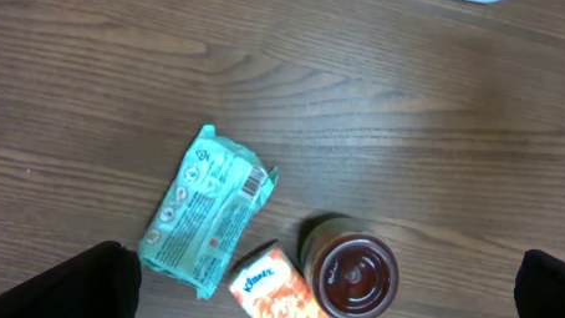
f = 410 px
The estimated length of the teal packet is 0.115 meters.
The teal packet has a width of 0.070 meters.
